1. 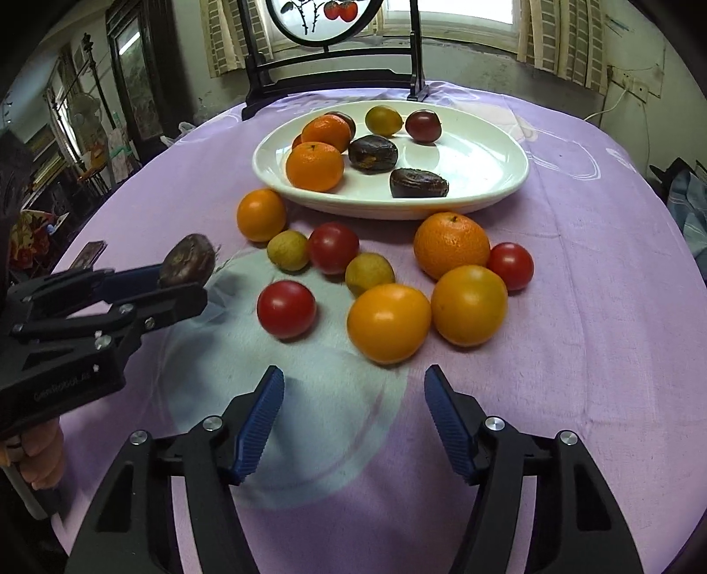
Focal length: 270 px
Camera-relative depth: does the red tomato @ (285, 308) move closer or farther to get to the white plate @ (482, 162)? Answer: farther
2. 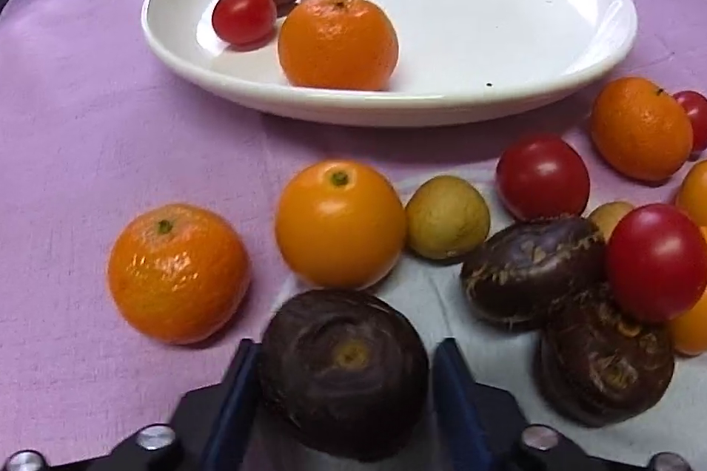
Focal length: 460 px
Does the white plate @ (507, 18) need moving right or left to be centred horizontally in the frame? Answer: left
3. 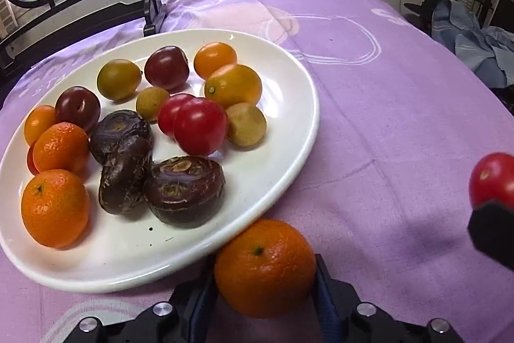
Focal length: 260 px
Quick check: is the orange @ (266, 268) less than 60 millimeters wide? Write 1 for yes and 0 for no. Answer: 1
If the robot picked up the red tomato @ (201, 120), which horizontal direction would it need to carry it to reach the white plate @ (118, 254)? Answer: left
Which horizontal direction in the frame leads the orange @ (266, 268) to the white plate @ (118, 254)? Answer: left
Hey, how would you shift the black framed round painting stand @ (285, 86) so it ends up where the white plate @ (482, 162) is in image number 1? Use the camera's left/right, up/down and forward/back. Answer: right: 271 millimeters, down: 317 millimeters, back: 209 millimeters
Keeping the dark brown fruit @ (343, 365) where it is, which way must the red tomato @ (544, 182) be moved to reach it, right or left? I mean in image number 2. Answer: left
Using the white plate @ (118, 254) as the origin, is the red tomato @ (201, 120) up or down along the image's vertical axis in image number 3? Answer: up
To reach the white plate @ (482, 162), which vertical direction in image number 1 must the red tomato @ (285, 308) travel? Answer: up
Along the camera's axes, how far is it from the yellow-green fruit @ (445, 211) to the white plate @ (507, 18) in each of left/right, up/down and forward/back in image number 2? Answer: right: 57 millimeters, up: 111 millimeters, forward: 83 millimeters
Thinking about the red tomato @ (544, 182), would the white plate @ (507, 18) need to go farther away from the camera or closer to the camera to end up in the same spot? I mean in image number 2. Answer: closer
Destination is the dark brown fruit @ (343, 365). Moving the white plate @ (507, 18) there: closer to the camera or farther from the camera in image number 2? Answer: closer
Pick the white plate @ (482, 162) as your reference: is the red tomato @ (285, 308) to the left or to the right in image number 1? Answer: left
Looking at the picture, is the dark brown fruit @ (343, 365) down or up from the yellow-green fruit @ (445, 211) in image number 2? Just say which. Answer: down
